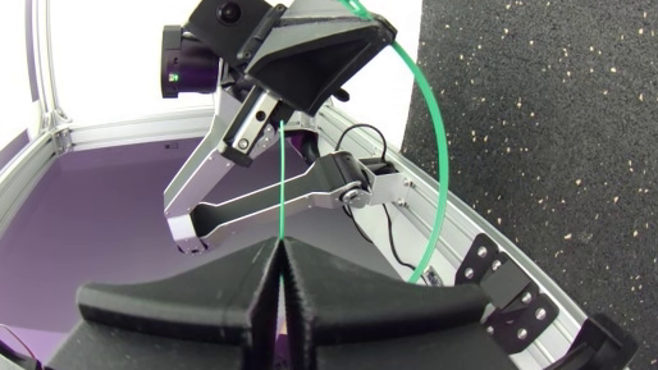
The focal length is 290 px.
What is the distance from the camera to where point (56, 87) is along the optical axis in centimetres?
46.4

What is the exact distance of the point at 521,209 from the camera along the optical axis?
30.4 centimetres

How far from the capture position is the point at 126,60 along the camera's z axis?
536 millimetres

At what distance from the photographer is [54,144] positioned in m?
0.47

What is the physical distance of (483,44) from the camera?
0.31 metres

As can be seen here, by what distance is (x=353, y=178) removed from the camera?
0.43 m

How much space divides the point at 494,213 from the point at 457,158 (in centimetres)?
9.8

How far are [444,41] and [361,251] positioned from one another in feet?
1.61

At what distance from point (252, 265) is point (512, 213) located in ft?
1.17

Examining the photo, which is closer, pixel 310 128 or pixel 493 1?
pixel 493 1

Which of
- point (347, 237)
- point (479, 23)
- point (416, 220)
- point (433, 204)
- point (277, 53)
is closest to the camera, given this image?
point (277, 53)

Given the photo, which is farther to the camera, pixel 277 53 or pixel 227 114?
pixel 227 114

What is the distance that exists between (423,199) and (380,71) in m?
0.27

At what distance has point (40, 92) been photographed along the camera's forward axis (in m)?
0.42

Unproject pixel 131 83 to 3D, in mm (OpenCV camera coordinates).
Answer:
(-485, -250, 569)

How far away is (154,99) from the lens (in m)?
0.62

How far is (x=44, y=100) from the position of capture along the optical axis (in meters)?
0.43

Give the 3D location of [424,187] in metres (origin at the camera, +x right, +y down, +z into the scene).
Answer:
(0.150, 0.005, 0.441)

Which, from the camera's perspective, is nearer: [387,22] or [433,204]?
[387,22]

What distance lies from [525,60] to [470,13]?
107 mm

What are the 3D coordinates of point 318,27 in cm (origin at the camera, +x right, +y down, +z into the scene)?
(-0.3, -7.0, 11.7)

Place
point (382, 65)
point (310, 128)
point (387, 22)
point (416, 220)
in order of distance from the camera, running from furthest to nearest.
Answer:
point (310, 128) > point (382, 65) > point (416, 220) > point (387, 22)

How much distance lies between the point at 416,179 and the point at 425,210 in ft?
0.17
